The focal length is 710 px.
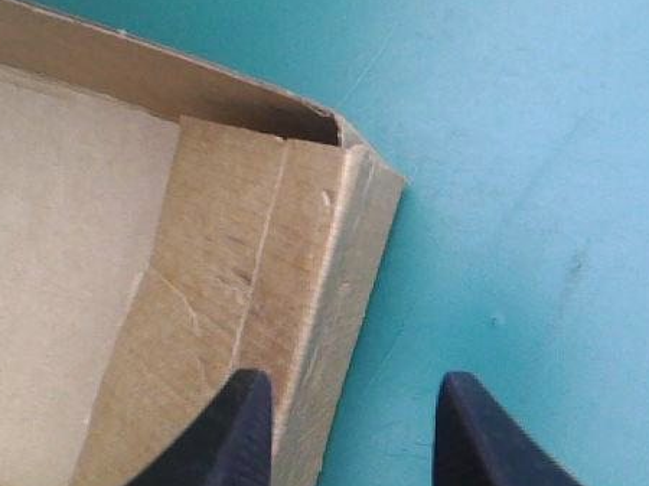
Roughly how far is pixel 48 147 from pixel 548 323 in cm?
22.3

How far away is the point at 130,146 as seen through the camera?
1.008 feet

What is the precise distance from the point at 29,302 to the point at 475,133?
0.666 ft

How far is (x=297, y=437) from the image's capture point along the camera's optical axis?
0.221m

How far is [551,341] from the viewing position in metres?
0.274

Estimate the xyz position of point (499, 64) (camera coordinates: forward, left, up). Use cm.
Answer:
(28.0, -6.9, 7.1)

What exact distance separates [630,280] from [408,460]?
0.111 metres

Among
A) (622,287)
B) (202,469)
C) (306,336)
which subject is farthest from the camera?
(622,287)

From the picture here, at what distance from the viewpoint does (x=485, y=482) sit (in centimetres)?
8.7

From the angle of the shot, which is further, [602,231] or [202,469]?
[602,231]

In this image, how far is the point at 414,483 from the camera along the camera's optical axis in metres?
0.284

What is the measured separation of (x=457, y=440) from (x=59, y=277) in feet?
0.825

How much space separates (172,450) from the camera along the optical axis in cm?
9.2

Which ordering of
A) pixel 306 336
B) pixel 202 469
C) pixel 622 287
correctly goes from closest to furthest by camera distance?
pixel 202 469 < pixel 306 336 < pixel 622 287

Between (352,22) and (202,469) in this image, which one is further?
(352,22)

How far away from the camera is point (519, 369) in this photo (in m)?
0.276

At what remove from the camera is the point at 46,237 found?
12.38 inches

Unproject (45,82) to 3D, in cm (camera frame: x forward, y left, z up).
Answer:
(31.5, 12.1, 7.0)

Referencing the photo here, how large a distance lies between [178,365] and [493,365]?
0.123m

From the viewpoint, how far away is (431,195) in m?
0.285

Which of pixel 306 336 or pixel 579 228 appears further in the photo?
pixel 579 228

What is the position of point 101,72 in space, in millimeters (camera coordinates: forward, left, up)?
(259, 80, 61)

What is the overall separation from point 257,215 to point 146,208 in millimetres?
109
